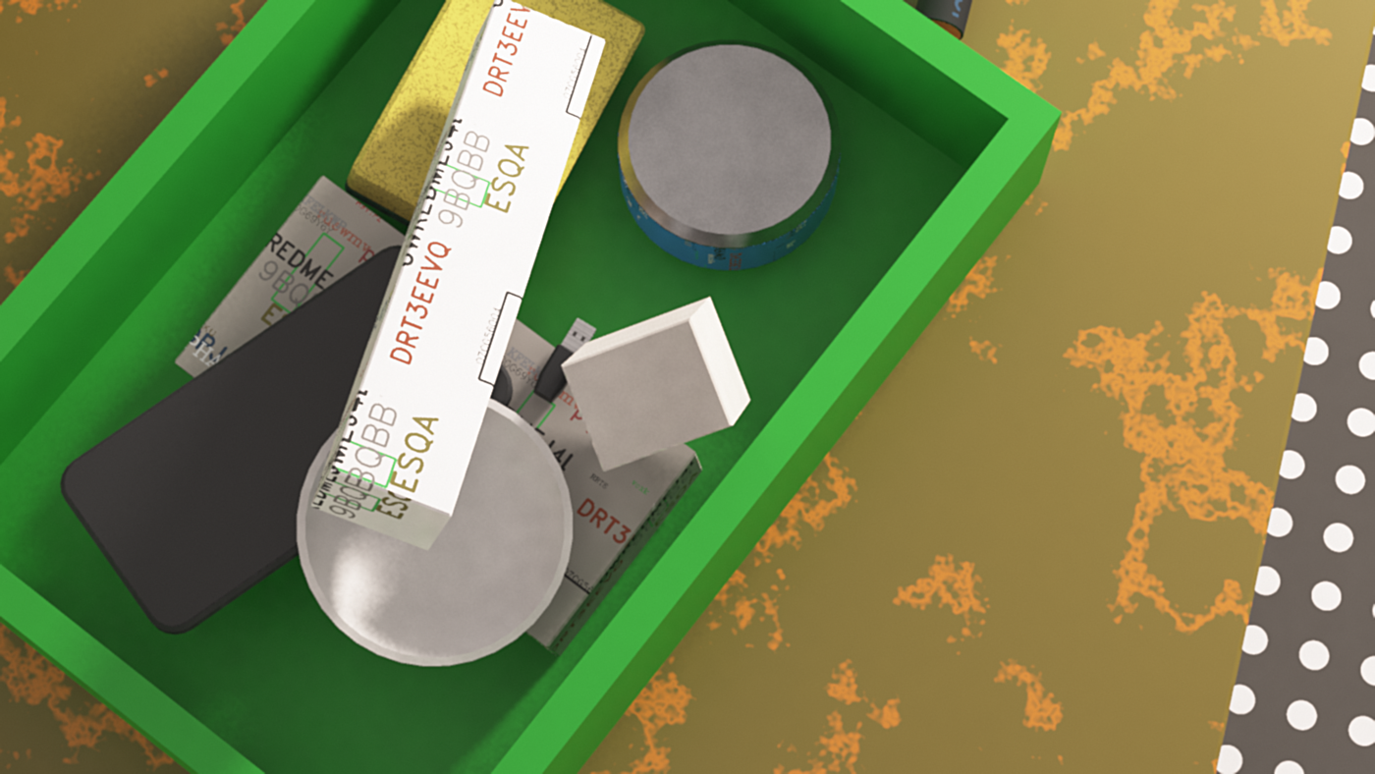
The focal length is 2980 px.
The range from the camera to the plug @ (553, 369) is 108.2 cm.
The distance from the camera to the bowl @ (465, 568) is 107.7 cm.
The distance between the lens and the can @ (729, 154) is 113.0 cm.
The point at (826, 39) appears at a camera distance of 115.0 cm.
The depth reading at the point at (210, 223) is 116.0 cm.
